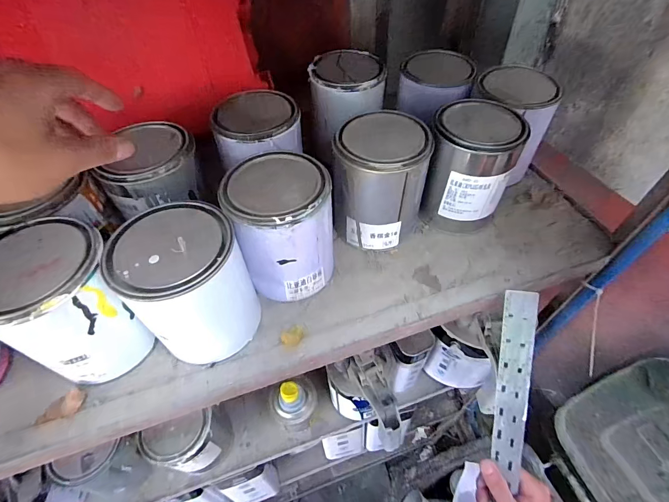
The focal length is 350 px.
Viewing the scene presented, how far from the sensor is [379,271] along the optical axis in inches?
16.77

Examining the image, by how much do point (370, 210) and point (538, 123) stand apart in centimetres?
26.2

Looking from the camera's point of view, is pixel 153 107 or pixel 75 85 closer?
pixel 75 85

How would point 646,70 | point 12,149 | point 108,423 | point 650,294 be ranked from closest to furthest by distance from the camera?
point 12,149 → point 108,423 → point 646,70 → point 650,294

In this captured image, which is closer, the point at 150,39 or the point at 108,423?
the point at 108,423

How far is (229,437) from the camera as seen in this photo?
62.2cm

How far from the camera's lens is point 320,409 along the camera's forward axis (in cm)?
64.7

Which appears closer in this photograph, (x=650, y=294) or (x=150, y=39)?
(x=150, y=39)

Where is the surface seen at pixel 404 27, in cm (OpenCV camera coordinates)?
(12.6, -40.1, 62.7)

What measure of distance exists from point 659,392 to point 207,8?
0.970m

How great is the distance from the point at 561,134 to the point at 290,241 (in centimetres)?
66.9

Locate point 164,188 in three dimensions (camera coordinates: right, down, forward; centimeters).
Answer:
(-17.3, -6.3, 35.5)

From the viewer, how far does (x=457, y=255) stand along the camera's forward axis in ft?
1.454

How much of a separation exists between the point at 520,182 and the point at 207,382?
48.9 cm

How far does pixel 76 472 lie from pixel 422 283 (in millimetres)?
536

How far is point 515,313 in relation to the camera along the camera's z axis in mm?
379

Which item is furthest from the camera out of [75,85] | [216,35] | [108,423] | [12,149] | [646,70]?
[646,70]

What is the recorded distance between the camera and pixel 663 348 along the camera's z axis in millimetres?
646

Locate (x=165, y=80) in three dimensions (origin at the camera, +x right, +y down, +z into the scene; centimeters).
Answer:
(-22.7, -22.8, 46.9)

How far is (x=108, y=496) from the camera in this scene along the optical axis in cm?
54.8

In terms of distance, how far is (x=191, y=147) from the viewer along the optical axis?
375 millimetres

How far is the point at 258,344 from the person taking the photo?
36.7cm

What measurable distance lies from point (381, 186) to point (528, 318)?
0.698ft
